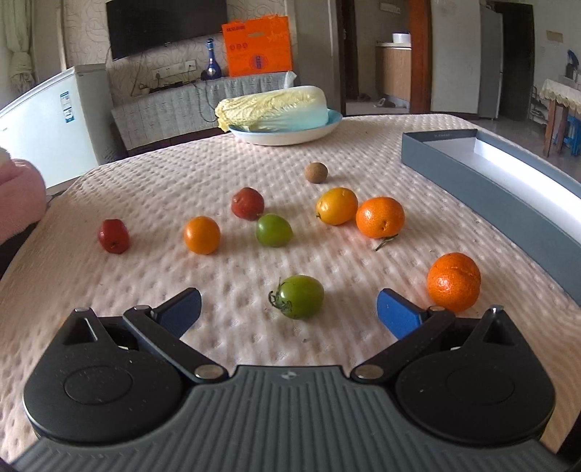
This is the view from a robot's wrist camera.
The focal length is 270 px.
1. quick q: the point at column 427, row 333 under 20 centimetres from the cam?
Yes
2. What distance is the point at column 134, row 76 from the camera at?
160 centimetres
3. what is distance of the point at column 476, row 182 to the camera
22 centimetres
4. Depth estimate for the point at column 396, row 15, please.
263 centimetres
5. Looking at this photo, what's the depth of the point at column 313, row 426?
4 centimetres
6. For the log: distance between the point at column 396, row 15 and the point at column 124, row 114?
354 centimetres
